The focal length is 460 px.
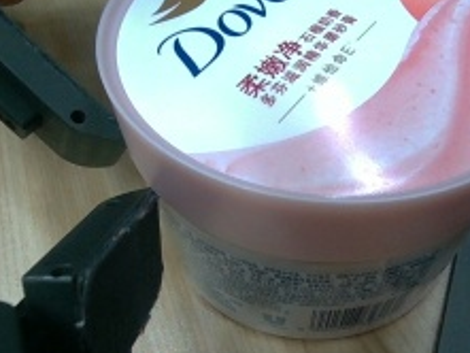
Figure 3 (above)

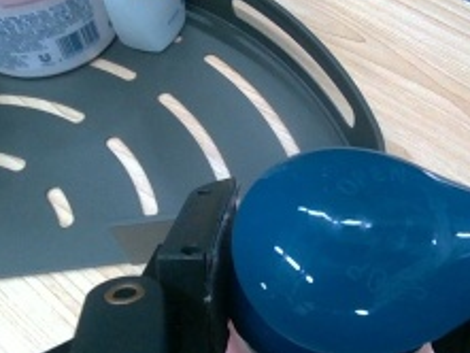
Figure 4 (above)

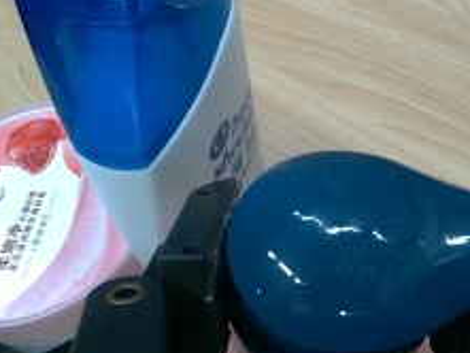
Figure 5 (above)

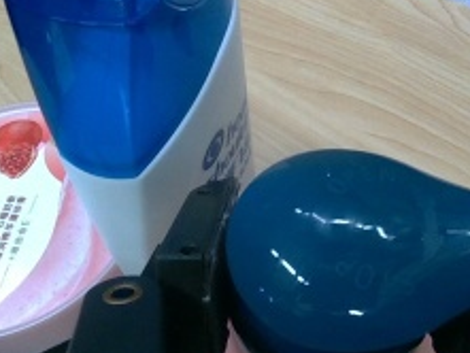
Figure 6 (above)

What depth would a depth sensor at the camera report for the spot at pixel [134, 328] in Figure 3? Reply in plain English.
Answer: Along the camera's viewing axis, the spot at pixel [134, 328] in Figure 3 is 3.1 in out.
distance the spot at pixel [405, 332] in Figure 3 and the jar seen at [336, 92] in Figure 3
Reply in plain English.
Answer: As the crow flies, the spot at pixel [405, 332] in Figure 3 to the jar seen at [336, 92] in Figure 3 is 3.2 in.
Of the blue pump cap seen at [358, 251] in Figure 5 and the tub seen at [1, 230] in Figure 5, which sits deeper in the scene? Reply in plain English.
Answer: Between the tub seen at [1, 230] in Figure 5 and the blue pump cap seen at [358, 251] in Figure 5, the one that lies farther from the camera is the tub.
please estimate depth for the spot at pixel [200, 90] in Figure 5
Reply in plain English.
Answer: The spot at pixel [200, 90] in Figure 5 lies at roughly 3.9 in from the camera.
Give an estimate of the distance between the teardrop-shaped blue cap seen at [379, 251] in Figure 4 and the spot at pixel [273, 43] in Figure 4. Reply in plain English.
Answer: The Euclidean distance from the teardrop-shaped blue cap seen at [379, 251] in Figure 4 to the spot at pixel [273, 43] in Figure 4 measures 9.2 in.
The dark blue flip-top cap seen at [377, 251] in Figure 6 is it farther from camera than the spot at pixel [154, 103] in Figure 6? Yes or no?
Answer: no
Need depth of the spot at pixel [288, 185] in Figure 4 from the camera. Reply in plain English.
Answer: The spot at pixel [288, 185] in Figure 4 is at a depth of 3.0 in.
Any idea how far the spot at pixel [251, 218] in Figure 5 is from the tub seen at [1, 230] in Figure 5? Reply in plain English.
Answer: The tub seen at [1, 230] in Figure 5 lies at a distance from the spot at pixel [251, 218] in Figure 5 of about 5.1 in.
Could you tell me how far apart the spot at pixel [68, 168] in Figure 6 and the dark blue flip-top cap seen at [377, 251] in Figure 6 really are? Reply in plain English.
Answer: Measured point to point, the spot at pixel [68, 168] in Figure 6 and the dark blue flip-top cap seen at [377, 251] in Figure 6 are 2.6 in apart.
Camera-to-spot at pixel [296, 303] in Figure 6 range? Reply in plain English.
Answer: From where the picture was taken, the spot at pixel [296, 303] in Figure 6 is about 2.6 in away.
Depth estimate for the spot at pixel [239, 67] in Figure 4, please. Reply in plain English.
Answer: The spot at pixel [239, 67] in Figure 4 appears at a camera distance of 11.2 in.
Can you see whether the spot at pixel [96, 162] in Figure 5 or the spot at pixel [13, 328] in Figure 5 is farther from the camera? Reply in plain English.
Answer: Seen from the camera, of the spot at pixel [96, 162] in Figure 5 and the spot at pixel [13, 328] in Figure 5 the further one is the spot at pixel [13, 328] in Figure 5.
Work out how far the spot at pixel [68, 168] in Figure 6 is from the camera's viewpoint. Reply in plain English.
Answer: The camera sees the spot at pixel [68, 168] in Figure 6 at a depth of 4.0 in.
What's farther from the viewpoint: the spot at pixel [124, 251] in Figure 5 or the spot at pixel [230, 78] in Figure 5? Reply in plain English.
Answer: As for the spot at pixel [124, 251] in Figure 5 and the spot at pixel [230, 78] in Figure 5, the farther away is the spot at pixel [124, 251] in Figure 5.
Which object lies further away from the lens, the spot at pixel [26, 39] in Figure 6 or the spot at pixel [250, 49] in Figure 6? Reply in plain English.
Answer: Measured from the camera, the farther of the spot at pixel [26, 39] in Figure 6 and the spot at pixel [250, 49] in Figure 6 is the spot at pixel [250, 49] in Figure 6.
